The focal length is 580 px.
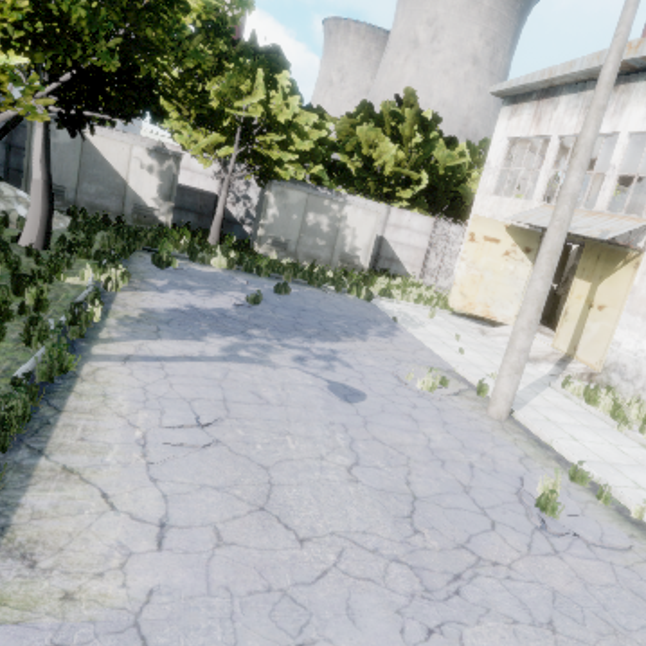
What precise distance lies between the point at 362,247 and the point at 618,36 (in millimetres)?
18278

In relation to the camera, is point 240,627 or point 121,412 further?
point 121,412

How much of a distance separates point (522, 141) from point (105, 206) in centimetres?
1888

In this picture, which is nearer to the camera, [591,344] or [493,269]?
[591,344]

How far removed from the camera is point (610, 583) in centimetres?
635

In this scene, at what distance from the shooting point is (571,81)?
866 inches

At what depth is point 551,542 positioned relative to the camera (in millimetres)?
7056

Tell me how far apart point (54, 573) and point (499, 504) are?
18.1 ft

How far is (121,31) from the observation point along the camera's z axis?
11681 millimetres

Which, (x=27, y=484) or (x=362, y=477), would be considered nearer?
(x=27, y=484)

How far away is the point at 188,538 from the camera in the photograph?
19.0 feet

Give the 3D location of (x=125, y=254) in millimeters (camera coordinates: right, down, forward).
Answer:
(-5886, -2007, 18961)

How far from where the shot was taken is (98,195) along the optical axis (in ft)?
83.2

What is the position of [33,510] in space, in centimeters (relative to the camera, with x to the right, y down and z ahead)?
(-271, 181, 583)

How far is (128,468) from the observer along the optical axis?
6.90 meters

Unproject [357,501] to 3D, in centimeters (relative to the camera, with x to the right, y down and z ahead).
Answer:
(46, 227, 716)

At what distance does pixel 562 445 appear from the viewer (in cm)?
1095

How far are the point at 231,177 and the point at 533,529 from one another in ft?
70.0

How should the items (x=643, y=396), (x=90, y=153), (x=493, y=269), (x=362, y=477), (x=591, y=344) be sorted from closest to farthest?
(x=362, y=477), (x=643, y=396), (x=591, y=344), (x=493, y=269), (x=90, y=153)

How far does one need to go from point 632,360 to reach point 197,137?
61.2 ft

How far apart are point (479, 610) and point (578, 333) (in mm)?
15336

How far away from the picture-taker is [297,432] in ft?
29.1

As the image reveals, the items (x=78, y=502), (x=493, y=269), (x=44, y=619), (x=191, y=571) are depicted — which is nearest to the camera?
(x=44, y=619)
